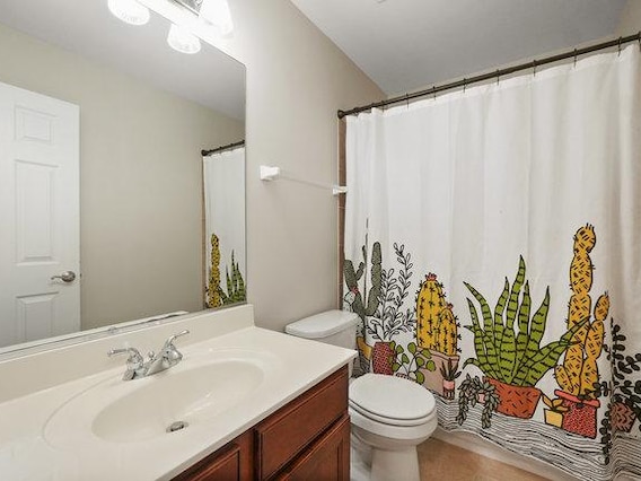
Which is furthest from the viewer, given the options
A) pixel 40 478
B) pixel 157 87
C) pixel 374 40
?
pixel 374 40

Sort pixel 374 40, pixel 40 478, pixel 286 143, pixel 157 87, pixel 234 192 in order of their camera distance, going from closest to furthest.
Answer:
pixel 40 478, pixel 157 87, pixel 234 192, pixel 286 143, pixel 374 40

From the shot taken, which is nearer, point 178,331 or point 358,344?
point 178,331

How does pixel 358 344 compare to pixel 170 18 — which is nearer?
pixel 170 18

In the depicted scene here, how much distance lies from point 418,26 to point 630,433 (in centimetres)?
226

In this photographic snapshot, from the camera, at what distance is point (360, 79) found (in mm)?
2185

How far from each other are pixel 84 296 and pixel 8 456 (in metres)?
0.44

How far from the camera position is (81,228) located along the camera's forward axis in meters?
0.91

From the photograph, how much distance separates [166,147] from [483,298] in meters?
1.57

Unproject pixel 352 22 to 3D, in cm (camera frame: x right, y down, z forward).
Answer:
(19, -125, 171)

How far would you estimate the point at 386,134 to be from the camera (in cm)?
179

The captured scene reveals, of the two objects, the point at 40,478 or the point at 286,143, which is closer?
the point at 40,478

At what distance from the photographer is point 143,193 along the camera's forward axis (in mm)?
1054

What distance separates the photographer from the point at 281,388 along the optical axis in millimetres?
795

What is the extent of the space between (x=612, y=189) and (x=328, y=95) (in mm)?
1526

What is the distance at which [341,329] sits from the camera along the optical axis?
162cm

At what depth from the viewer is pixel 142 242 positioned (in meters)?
1.06

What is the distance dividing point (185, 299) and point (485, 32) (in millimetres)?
2181

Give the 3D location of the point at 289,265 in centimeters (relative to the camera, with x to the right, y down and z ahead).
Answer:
(-16, 14, 160)

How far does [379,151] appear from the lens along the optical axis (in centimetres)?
182

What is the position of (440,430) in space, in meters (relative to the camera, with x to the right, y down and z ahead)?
(0.70, 1.11, 1.70)

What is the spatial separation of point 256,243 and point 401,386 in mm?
985

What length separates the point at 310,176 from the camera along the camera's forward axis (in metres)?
1.74
